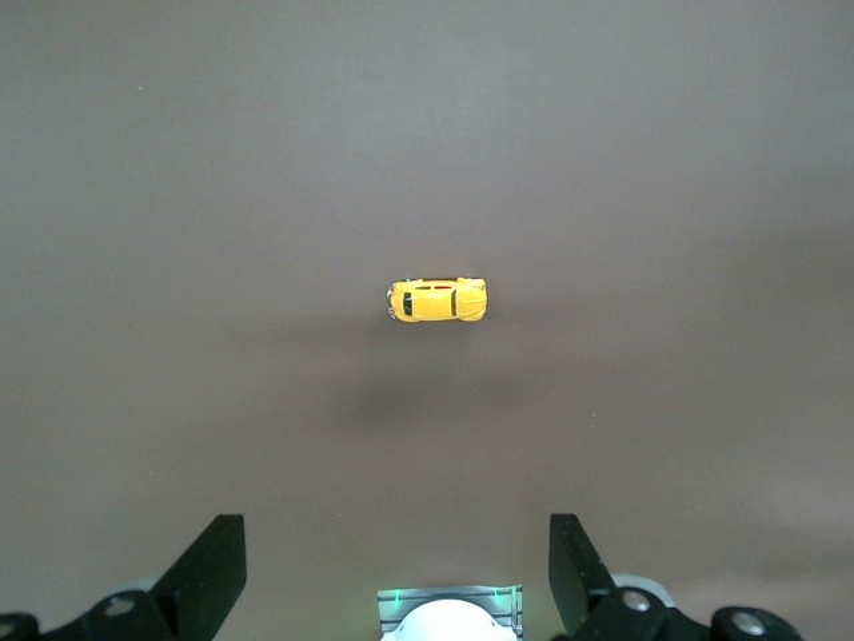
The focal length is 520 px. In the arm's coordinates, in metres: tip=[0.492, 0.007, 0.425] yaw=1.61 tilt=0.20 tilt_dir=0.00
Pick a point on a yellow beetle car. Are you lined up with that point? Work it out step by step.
Yellow beetle car: at (416, 299)
Going straight down, the gripper lands at: (423, 270)
Error right in the picture: about -0.007 m
Error up in the picture: about -0.025 m
Picture right, in the arm's axes = (cos(yaw), sin(yaw)) = (cos(1.61), sin(1.61)) = (-0.039, 0.999)
Picture up, in the arm's axes = (-sin(yaw), cos(yaw)) = (-0.999, -0.039)
Move = error right * picture right + error up * picture up = -0.007 * (-0.039, 0.999) + (-0.025) * (-0.999, -0.039) = (0.025, -0.006) m
Goal = tip + move = (0.492, 0.007) + (0.025, -0.006) = (0.517, 0.001) m
Length of the move = sqrt(0.025^2 + (-0.006)^2) = 0.026 m
Lined up (within 0.02 m)? 0.026 >= 0.02, so no
